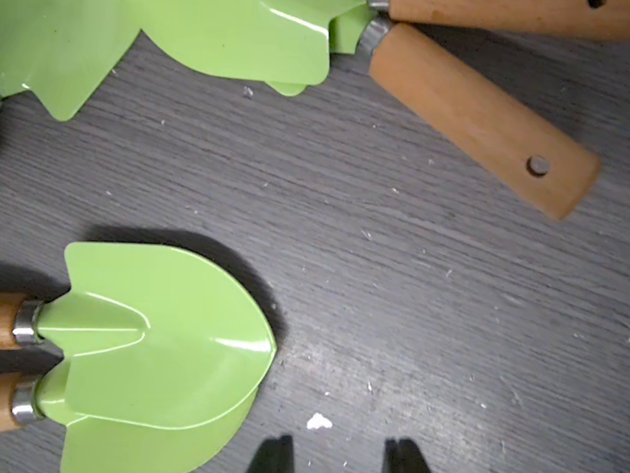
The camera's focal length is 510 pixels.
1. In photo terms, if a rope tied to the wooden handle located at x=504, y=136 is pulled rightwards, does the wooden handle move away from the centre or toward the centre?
away from the centre
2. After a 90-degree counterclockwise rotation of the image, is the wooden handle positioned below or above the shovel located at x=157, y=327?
above
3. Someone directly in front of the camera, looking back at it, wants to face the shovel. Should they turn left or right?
right
